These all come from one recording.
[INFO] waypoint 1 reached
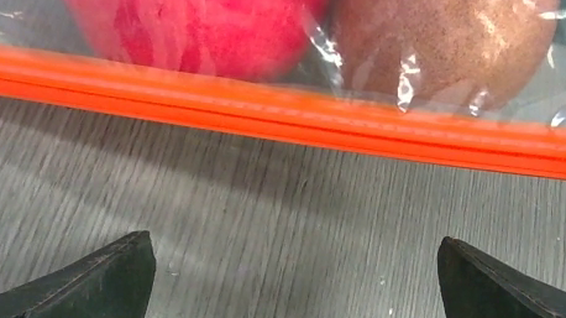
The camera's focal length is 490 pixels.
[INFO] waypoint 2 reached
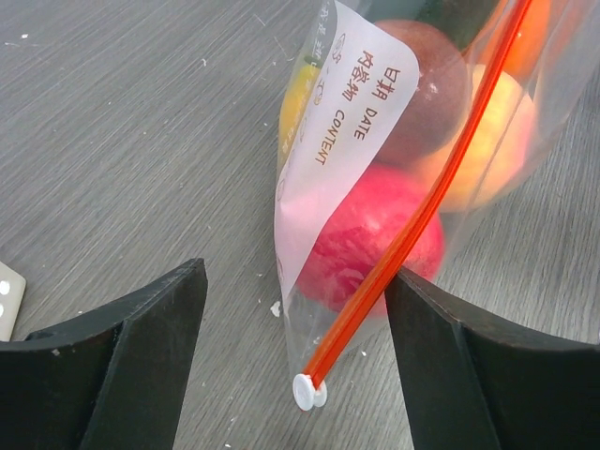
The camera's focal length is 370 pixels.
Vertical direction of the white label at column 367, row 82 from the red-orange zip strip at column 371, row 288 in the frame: up
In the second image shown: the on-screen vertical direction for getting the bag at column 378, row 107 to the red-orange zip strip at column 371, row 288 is down
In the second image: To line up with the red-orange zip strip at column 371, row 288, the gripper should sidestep right.
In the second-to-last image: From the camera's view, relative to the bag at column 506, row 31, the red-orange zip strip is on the left.
